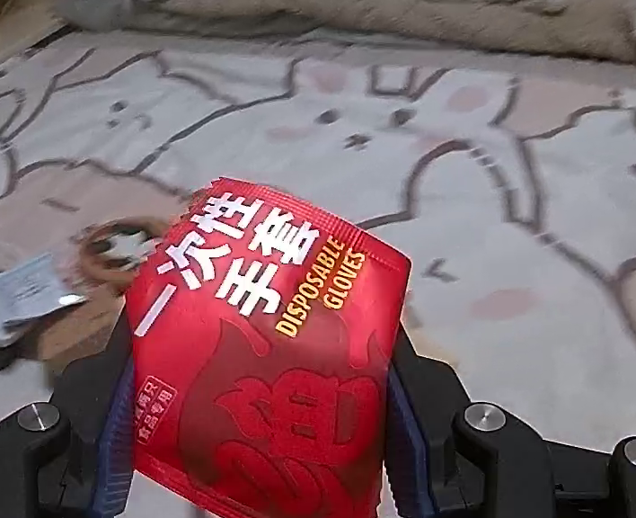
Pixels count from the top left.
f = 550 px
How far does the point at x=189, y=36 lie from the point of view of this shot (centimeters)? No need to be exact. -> 80 centimeters
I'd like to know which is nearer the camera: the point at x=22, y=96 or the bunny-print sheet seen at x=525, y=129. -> The bunny-print sheet seen at x=525, y=129
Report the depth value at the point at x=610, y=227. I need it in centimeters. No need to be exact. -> 42 centimeters
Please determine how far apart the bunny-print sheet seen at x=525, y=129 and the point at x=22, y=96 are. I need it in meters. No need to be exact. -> 0.65 meters
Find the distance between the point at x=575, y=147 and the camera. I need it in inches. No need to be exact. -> 20 inches
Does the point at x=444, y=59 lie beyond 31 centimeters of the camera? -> Yes
